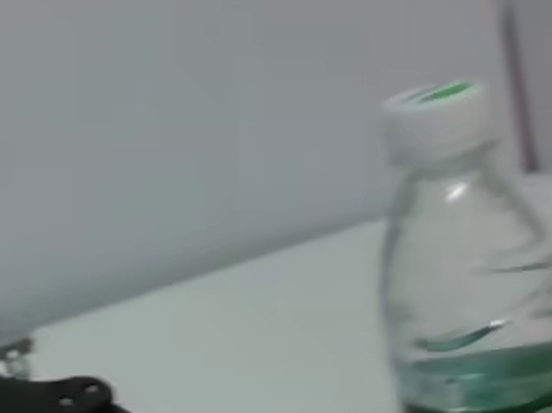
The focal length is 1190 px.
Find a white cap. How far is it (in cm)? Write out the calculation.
Location: (438, 121)
Opposite edges: (384, 133), (489, 112)
Apparent span = sqrt((489 - 384)^2 + (133 - 112)^2) = 107 px
Actual span: about 3.0 cm
Distance = focal length * actual span / apparent span = 1190 * 3.0 / 107 = 33.4 cm
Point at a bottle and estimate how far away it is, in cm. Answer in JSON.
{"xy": [477, 307], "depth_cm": 36.5}
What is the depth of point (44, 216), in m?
0.81
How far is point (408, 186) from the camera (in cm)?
37.2
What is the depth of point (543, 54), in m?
0.79
